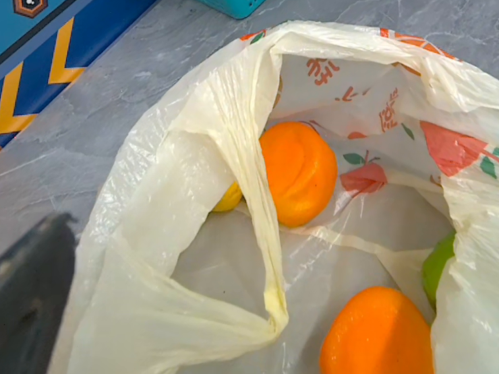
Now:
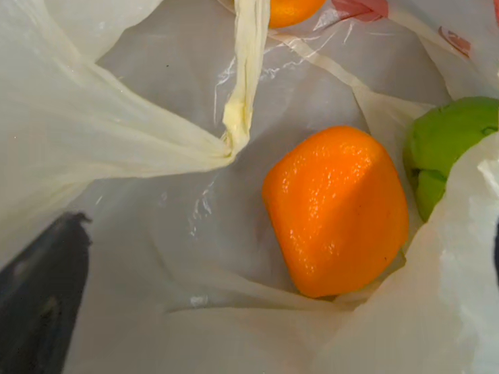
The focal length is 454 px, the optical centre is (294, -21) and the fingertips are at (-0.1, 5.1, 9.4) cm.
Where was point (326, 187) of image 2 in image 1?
[366, 346]
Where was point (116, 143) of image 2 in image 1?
[187, 330]
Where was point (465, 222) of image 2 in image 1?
[445, 316]
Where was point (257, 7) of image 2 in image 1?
[264, 206]
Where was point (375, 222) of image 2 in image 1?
[412, 363]
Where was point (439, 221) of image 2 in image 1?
[433, 326]
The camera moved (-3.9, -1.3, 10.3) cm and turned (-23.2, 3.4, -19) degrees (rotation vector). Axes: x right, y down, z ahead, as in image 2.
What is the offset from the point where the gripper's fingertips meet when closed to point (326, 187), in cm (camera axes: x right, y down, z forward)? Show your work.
In image 1: (366, 346)
Lens distortion: small, but non-square pixels can throw off triangulation
Estimated depth ≈ 22.2 cm
Right of the camera ≈ 1.6 cm
Down from the camera ≈ 9.5 cm
From the fingertips = (right, down, depth) − fingertips = (1.6, 9.5, 22.2) − (-0.1, 5.1, 9.4) = (1.7, 4.4, 12.8) cm
Would closing now pinch that exact spot? no
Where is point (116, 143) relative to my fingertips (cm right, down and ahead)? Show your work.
In image 1: (187, 330)
Lens distortion: small, but non-square pixels can throw off triangulation
Estimated depth ≈ 14.0 cm
Right of the camera ≈ -5.5 cm
Down from the camera ≈ 4.7 cm
From the fingertips = (right, down, depth) − fingertips = (-5.5, 4.7, 14.0) − (-0.1, 5.1, 9.4) = (-5.4, -0.4, 4.6) cm
Would closing now pinch that exact spot? no
